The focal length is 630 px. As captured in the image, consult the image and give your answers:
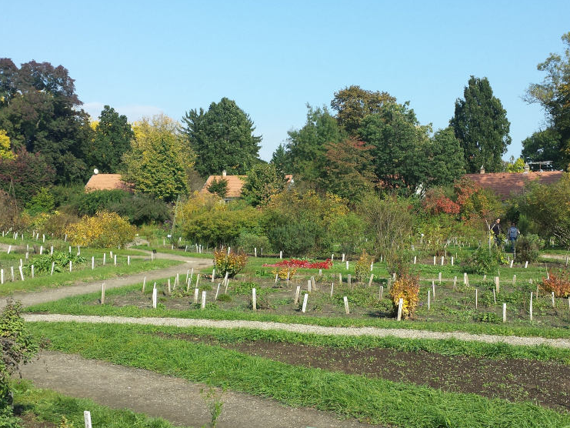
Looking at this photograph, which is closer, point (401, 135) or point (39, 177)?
point (401, 135)

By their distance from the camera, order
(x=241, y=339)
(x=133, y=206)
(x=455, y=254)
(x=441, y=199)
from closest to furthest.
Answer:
1. (x=241, y=339)
2. (x=455, y=254)
3. (x=441, y=199)
4. (x=133, y=206)

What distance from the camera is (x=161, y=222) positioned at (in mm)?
49629

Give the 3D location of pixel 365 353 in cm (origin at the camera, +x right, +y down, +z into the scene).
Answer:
(164, 283, 1278)

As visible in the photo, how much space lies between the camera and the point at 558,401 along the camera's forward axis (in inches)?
374

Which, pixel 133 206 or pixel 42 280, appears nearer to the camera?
pixel 42 280

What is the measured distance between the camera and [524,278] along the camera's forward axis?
2278 centimetres

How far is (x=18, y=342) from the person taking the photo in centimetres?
797

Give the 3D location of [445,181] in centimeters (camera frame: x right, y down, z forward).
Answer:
(1089, -222, 4287)

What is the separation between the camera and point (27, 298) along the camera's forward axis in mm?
20162

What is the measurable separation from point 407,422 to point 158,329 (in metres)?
8.12

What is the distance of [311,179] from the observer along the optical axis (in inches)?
1800

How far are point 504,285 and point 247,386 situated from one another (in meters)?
13.4

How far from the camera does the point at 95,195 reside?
53.0m

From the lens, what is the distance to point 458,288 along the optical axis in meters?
20.8

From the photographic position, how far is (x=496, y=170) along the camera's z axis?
2350 inches

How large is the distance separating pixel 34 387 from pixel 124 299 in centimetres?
944

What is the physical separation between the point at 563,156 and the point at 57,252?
3752 cm

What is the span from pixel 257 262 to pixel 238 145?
40910 millimetres

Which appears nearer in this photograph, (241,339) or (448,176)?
(241,339)

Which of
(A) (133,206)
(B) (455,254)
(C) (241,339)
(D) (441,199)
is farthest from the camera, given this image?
(A) (133,206)

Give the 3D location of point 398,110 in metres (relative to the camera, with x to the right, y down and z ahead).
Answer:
(8.61, -7.82, 47.64)

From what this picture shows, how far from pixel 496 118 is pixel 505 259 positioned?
122ft
